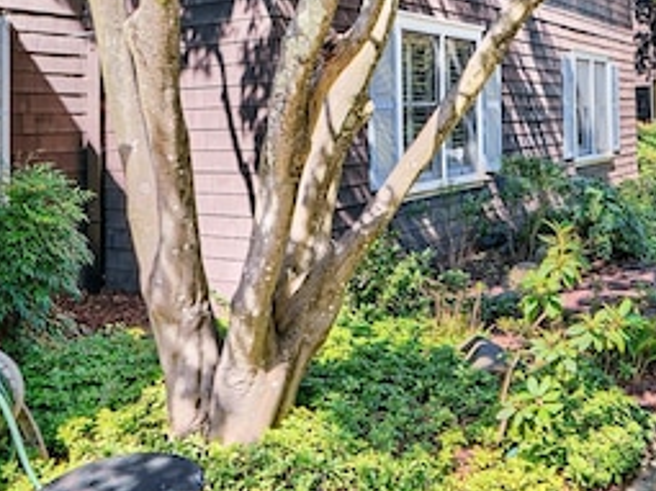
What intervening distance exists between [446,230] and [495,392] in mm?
3559

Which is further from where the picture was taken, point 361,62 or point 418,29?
point 418,29

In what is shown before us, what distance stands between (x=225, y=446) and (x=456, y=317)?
2429mm

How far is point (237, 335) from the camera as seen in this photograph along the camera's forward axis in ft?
12.5

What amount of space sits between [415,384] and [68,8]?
461 cm

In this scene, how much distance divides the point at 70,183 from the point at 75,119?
748 millimetres

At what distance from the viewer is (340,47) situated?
11.6 ft

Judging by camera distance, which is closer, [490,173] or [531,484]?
[531,484]

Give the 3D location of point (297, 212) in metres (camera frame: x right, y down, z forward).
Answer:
(-0.13, -0.18, 3.81)

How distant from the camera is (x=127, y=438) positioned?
4019mm

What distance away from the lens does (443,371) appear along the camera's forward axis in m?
4.72

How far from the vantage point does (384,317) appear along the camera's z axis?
5.91 meters

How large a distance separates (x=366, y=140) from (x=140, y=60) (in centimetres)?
347

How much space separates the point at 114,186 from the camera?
7.17 meters

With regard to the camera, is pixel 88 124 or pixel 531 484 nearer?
pixel 531 484

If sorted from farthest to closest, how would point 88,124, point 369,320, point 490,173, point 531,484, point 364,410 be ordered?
point 490,173, point 88,124, point 369,320, point 364,410, point 531,484

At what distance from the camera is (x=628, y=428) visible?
12.6 feet

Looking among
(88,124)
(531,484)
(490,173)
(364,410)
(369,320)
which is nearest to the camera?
(531,484)

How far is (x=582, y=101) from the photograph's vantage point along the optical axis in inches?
439

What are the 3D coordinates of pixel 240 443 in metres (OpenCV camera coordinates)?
(-0.37, 0.91, 3.87)

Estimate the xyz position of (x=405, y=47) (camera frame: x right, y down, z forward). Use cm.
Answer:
(78, -200, 733)

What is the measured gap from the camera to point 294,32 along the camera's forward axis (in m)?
3.39

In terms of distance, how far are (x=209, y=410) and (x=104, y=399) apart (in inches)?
33.9
